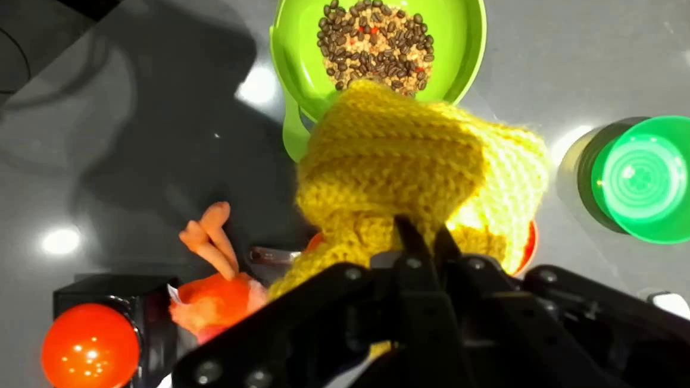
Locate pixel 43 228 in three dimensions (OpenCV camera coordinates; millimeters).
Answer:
(-340, 39, 492)

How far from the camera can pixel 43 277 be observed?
1.625ft

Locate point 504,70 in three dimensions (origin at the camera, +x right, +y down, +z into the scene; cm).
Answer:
(16.9, -13.1, 46.5)

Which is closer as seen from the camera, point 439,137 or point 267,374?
point 267,374

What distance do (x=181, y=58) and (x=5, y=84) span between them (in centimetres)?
111.1

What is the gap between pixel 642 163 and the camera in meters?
0.449

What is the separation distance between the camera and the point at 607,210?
1.421ft

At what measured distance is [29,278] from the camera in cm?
49.6

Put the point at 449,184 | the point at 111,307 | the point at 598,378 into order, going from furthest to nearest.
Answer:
the point at 111,307 → the point at 449,184 → the point at 598,378

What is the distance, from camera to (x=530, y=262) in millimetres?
476

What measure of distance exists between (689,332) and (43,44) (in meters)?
1.549

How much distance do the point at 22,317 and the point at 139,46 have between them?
0.337 m

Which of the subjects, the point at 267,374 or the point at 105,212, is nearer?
the point at 267,374

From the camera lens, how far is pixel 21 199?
49.1 cm

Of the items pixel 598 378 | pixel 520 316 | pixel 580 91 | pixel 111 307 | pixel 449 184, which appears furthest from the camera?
pixel 580 91

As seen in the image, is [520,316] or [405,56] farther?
[405,56]

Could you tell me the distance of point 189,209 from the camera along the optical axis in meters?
0.485

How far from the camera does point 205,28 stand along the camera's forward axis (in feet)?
1.552

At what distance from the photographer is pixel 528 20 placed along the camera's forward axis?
46.1cm

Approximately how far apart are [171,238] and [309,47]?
25.8cm

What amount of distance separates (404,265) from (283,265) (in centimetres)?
37.1

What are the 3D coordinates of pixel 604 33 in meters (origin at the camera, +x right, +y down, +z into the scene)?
(0.271, -0.167, 0.459)

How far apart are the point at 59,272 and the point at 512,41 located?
56.1 centimetres
